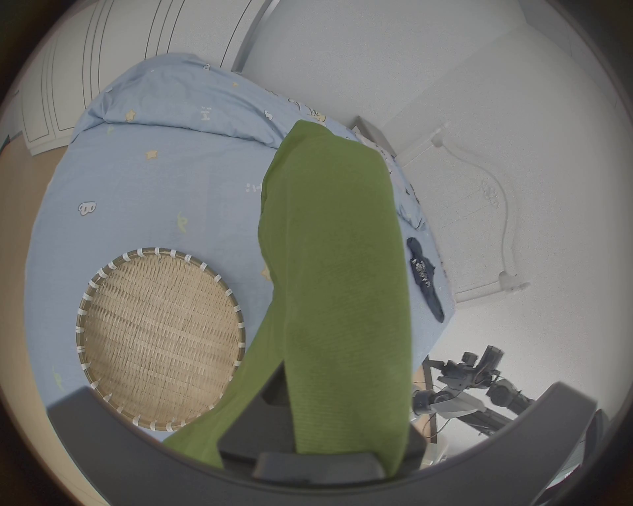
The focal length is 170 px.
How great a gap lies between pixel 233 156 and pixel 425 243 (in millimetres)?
1201

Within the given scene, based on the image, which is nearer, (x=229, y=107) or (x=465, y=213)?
(x=229, y=107)

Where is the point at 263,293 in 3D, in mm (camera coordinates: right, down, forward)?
(-114, 85, 354)

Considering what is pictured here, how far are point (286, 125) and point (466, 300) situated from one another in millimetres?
1611

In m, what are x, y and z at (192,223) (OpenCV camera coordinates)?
(-0.264, -0.063, 0.311)

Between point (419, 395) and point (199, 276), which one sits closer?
point (199, 276)

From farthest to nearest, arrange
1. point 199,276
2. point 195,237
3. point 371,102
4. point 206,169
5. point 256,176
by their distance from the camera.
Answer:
1. point 371,102
2. point 256,176
3. point 206,169
4. point 195,237
5. point 199,276

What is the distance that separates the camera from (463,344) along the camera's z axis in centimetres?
102.5

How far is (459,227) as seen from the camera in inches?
42.53

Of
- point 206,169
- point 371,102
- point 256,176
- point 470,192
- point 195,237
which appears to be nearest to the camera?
point 195,237

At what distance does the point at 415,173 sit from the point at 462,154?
1.430ft

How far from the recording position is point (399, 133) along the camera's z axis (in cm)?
144.1

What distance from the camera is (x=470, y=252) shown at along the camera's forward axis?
1.023 m

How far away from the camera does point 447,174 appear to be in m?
1.104

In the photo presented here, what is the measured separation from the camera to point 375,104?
1.290 m

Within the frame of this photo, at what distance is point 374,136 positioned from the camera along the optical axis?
4.248 ft

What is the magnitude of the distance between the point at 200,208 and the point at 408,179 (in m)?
1.630

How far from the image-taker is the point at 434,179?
3.923 feet

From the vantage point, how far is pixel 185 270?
25.5cm

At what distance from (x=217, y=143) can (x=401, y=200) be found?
89.3cm

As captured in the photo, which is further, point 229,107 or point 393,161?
point 393,161

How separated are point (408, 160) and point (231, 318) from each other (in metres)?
1.778

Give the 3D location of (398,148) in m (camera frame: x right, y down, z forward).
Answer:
(0.828, -1.062, 1.465)
